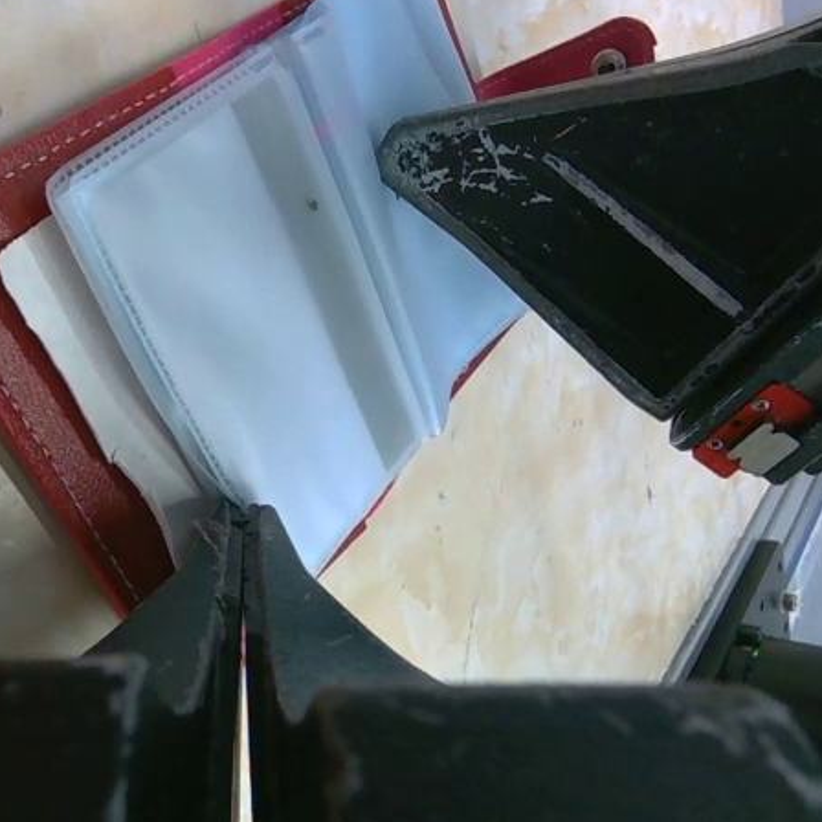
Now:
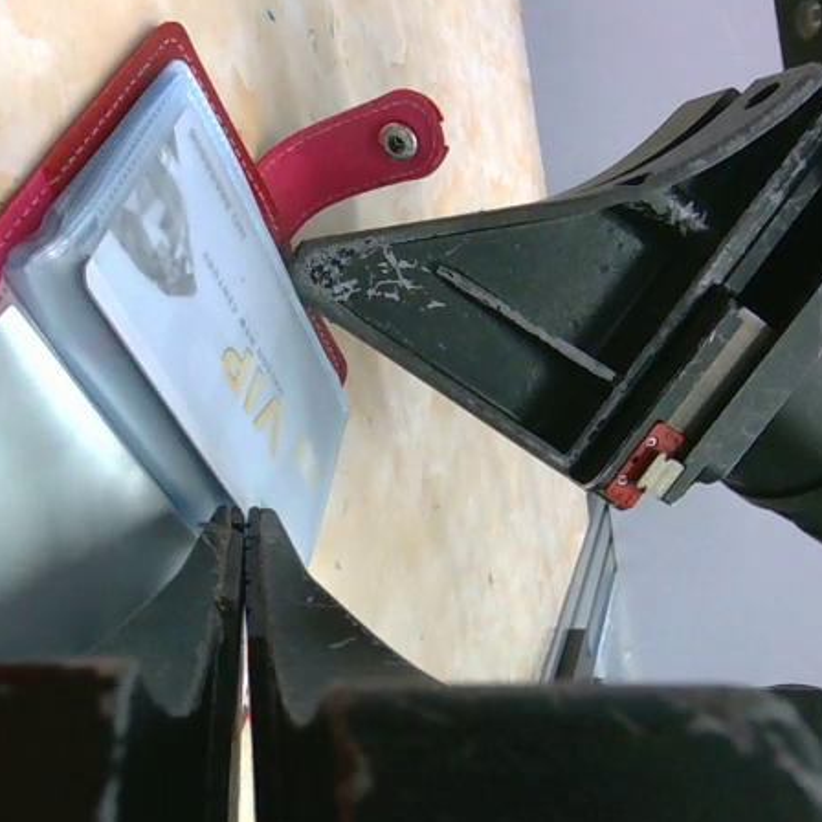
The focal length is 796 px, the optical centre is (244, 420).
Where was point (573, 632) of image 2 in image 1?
[764, 543]
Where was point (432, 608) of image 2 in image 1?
[564, 529]
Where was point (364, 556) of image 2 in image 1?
[475, 483]
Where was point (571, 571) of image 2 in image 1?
hidden
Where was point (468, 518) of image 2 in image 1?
[623, 430]
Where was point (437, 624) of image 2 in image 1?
[570, 545]
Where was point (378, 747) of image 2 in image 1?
on the gripper
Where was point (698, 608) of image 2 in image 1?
out of view
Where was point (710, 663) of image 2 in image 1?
out of view
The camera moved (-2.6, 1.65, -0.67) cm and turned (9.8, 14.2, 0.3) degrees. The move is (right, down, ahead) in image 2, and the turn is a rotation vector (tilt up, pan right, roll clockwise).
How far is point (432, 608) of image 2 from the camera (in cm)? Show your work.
Match in image 1: (564, 529)
Lens distortion: small
With the camera's turn undone = (564, 529) rotated by (-9.8, -14.2, -0.3) degrees = (360, 660)
Parallax in x = 360 - 432 = -72 px
Pixels from centre = 360 - 244 = 116 px
Depth = (focal length * move right - pixels from centre * move ahead) / parallax = (796 * (-2.6) - 116 * (-0.67)) / (-72) = (-2069.6 - (-77.72)) / (-72) = -1991.88 / (-72) = 27.7 cm
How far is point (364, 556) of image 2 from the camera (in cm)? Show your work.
Match in image 1: (475, 483)
Lens distortion: small
With the camera's turn undone = (475, 483) rotated by (-9.8, -14.2, -0.3) degrees = (275, 618)
Parallax in x = 275 - 364 = -89 px
Pixels from centre = 275 - 244 = 31 px
Depth = (focal length * move right - pixels from centre * move ahead) / parallax = (796 * (-2.6) - 31 * (-0.67)) / (-89) = (-2069.6 - (-20.77)) / (-89) = -2048.83 / (-89) = 23.0 cm
